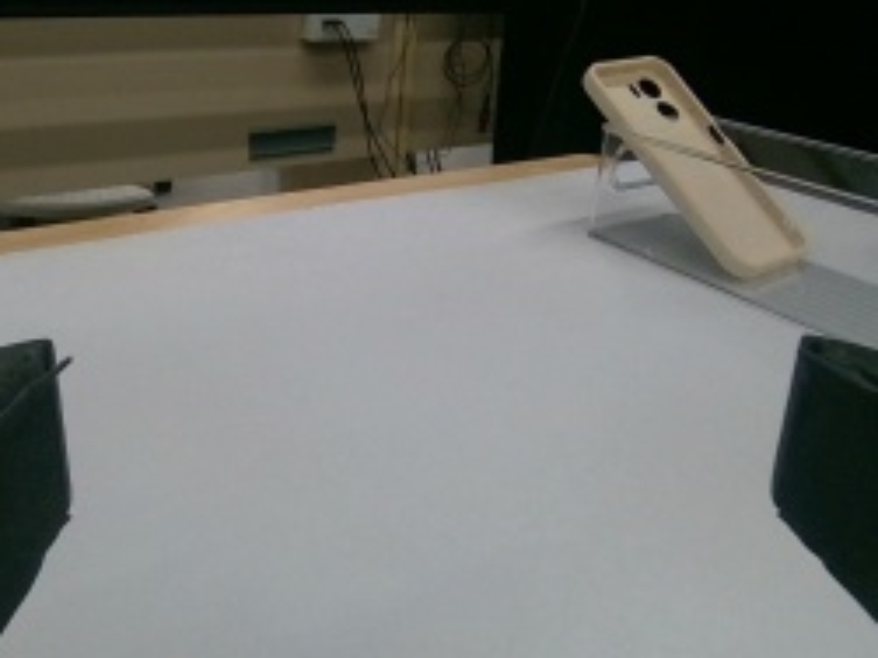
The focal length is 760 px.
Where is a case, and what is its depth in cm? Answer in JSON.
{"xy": [694, 166], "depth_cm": 47.2}
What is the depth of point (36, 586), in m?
0.21
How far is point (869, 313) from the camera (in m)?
0.41
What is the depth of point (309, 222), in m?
0.51
